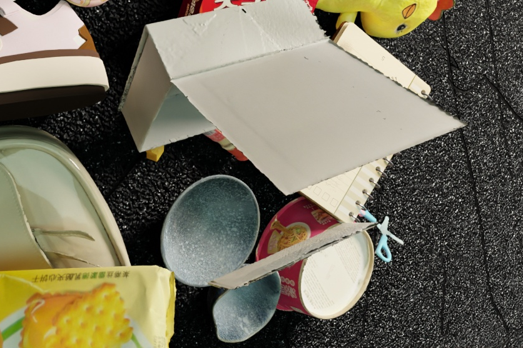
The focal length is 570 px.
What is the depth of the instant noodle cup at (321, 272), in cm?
80.6
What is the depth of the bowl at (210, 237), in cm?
69.4
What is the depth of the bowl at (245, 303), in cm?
74.4
